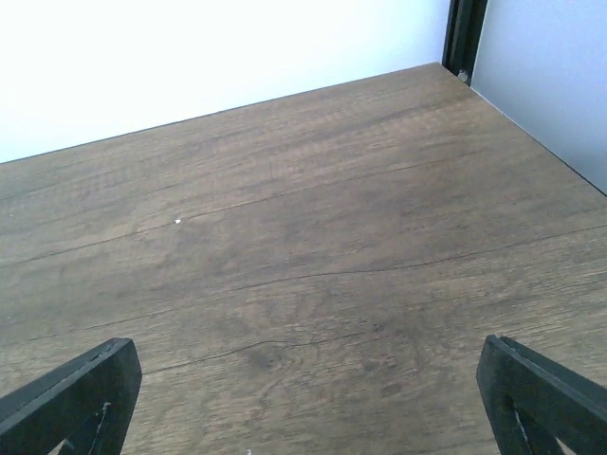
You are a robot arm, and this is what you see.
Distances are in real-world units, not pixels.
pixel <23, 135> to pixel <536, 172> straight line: 0.52m
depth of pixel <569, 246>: 0.23m
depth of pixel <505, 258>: 0.23m
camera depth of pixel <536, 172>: 0.28m
